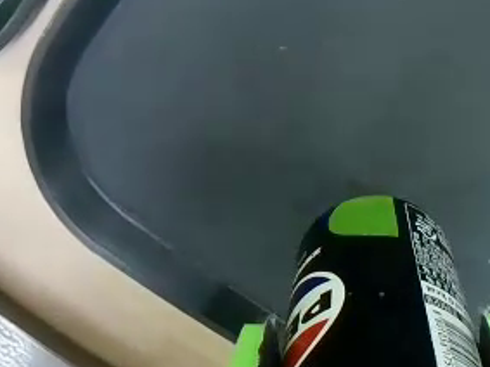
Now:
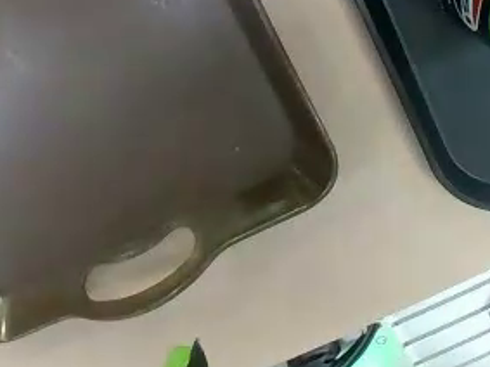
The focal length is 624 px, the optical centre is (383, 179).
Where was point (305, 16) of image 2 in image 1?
[153, 336]
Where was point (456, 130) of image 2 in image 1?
out of view
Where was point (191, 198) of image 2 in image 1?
out of view
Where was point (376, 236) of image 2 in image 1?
out of view
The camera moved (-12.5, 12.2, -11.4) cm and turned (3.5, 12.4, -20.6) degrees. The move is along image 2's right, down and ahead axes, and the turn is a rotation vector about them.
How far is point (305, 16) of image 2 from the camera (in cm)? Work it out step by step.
Same point in image 1: (153, 336)
Lens distortion: too large to triangulate
Estimated depth ≈ 33.0 cm
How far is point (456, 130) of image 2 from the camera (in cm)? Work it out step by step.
Same point in image 1: out of view, so can't triangulate
Estimated depth ≈ 37.2 cm
